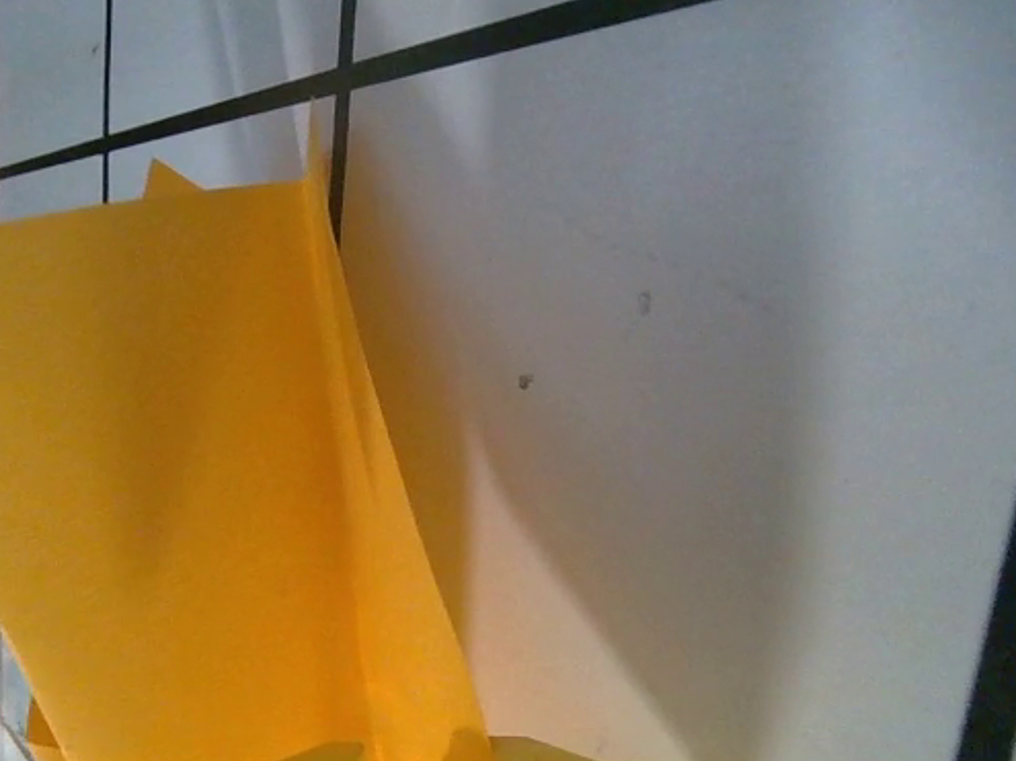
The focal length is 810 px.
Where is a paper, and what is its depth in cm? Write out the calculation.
Pixel: (130, 392)
Edges: (16, 655), (418, 535)
Span in pixels = √((418 − 16)² + (655 − 535)²) = 420 px
Real span ≈ 5.7 cm
Distance = focal length × real span / span in pixels = 810 × 5.7 / 420 = 11.0 cm
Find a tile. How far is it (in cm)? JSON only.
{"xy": [48, 23], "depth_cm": 22.6}
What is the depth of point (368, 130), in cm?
12.4
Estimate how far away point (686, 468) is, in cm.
8.8
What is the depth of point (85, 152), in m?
0.211
